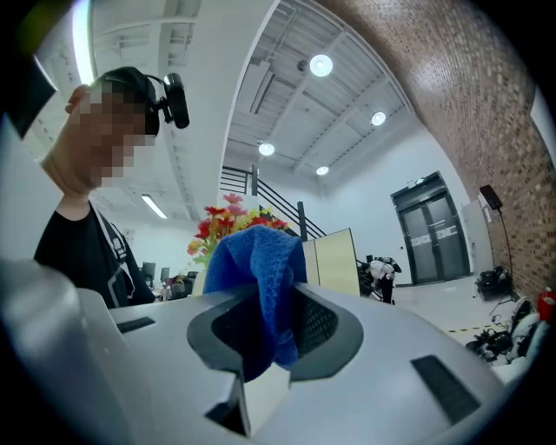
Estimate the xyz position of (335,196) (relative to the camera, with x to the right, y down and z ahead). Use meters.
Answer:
(2.865, -1.112, 6.181)

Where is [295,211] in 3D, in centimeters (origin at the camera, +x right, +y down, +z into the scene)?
(62.3, -26.8, 461.3)

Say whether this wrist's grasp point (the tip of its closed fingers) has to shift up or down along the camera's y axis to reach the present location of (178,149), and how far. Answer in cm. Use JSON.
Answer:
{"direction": "up", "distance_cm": 114.5}

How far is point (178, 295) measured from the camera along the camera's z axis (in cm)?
233.5

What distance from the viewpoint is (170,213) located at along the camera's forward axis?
3.521m

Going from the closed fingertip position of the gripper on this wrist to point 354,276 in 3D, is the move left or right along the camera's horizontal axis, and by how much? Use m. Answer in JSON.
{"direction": "right", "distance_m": 1.292}

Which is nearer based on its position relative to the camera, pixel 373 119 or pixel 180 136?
pixel 180 136

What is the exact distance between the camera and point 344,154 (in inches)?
220.75

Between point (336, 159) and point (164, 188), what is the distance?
695.3 centimetres

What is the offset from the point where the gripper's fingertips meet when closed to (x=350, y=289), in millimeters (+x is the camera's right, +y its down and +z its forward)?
(1250, 1164, 1825)

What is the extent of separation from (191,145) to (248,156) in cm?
495.2

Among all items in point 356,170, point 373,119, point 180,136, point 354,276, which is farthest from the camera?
point 356,170

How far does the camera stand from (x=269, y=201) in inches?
154.18

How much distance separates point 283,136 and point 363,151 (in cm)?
351.2

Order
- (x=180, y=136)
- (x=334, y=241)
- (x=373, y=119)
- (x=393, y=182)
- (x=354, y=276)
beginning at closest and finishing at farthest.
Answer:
(x=180, y=136) < (x=354, y=276) < (x=334, y=241) < (x=373, y=119) < (x=393, y=182)

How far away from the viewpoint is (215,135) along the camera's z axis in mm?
1160

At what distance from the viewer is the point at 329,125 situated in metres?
4.318

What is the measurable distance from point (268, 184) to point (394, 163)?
16.913 feet

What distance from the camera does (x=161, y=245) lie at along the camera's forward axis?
10.541 feet

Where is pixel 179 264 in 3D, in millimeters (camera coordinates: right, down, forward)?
(-2996, 1381, 3312)

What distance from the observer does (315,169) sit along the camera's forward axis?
6572 mm

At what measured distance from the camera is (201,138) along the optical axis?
3.818 ft

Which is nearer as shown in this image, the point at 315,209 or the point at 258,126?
the point at 258,126

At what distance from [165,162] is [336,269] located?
3.447 m

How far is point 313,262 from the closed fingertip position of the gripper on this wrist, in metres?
2.979

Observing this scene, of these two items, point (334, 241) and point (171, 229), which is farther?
point (171, 229)

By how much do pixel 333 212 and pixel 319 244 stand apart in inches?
159.33
